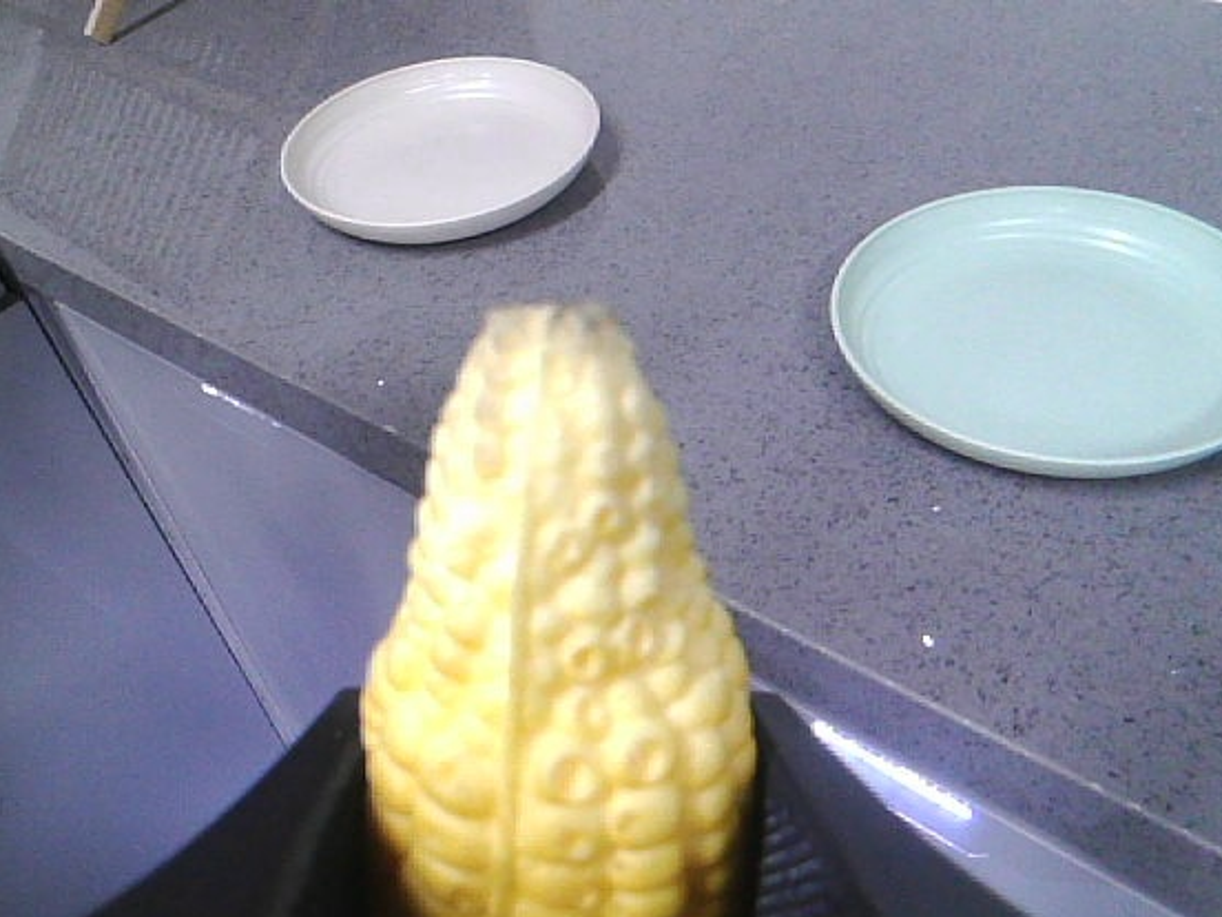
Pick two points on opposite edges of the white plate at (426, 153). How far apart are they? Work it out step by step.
Physical size ≈ 20.3 cm
Opposite edges: (281, 183), (600, 119)
Size in the image = √((600 - 281)² + (183 - 119)²) = 325 px
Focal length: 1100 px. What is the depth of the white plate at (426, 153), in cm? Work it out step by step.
Depth = focal length × physical size / size in the image = 1100 × 20.3 / 325 = 68.7 cm
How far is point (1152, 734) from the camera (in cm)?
40.6
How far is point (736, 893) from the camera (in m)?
0.097
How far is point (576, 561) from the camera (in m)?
0.090
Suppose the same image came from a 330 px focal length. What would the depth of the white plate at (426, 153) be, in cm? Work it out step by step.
Depth = focal length × physical size / size in the image = 330 × 20.3 / 325 = 20.6 cm
